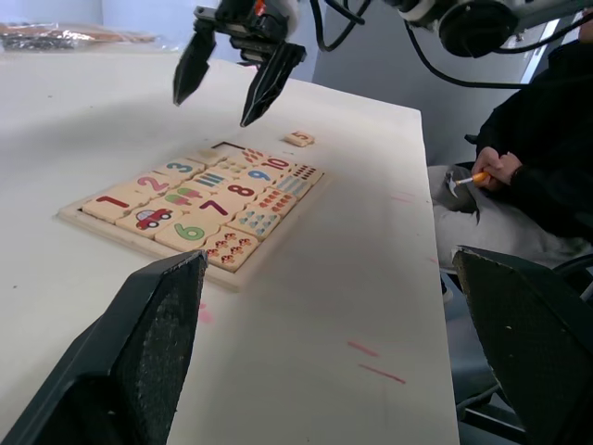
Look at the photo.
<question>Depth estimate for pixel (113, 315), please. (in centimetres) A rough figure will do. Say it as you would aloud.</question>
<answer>six centimetres</answer>
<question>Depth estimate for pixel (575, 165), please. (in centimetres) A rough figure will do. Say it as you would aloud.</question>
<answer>eighty-seven centimetres</answer>
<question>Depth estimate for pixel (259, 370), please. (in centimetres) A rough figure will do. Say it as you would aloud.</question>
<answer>sixteen centimetres</answer>
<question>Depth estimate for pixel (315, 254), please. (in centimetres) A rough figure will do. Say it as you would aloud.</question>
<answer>twenty-four centimetres</answer>
